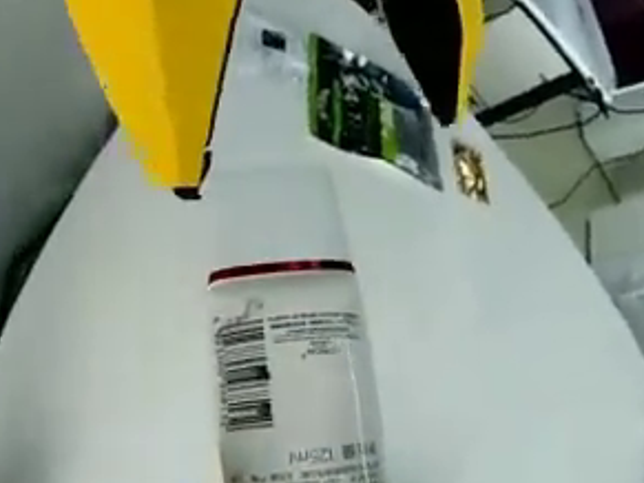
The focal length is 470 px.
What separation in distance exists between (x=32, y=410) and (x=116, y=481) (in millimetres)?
58

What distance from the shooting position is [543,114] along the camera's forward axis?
9.313ft

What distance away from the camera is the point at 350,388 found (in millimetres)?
105

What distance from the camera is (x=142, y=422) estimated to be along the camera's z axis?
0.729 feet

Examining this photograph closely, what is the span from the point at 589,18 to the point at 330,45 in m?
0.532

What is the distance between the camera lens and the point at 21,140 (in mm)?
216

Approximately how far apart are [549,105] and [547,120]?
0.781ft

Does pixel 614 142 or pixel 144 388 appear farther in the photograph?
pixel 614 142

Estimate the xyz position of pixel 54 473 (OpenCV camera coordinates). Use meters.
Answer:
(-0.134, 0.112, 0.185)

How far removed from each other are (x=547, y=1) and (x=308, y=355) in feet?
2.109

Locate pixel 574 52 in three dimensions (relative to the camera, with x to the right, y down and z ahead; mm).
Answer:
(343, -267, 538)

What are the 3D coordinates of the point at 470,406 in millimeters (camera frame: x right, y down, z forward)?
(138, 149, 396)

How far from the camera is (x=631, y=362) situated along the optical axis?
794 mm

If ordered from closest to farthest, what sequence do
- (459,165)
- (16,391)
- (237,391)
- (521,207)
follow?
(237,391) < (16,391) < (459,165) < (521,207)

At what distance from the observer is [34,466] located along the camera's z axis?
0.179m

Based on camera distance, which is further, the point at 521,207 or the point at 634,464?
the point at 634,464

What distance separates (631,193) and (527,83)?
2.180 m

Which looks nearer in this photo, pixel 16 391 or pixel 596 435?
pixel 16 391

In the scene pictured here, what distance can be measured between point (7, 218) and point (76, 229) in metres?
0.040

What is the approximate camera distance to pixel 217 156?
29.8cm

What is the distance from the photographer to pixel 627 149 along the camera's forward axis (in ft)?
10.380

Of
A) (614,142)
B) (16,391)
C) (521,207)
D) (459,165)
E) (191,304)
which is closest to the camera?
(16,391)

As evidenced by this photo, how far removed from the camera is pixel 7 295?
198 mm
